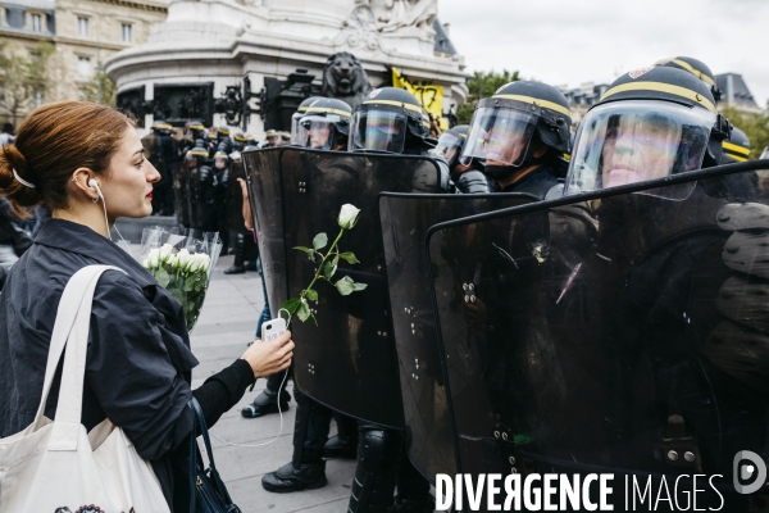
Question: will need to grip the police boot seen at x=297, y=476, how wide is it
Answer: ~0.13 m.

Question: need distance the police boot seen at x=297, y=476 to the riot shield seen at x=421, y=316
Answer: ~1.79 m.

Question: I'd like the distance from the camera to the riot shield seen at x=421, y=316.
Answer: ~2.70 m.

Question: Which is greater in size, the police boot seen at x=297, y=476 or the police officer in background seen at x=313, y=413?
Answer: The police officer in background.

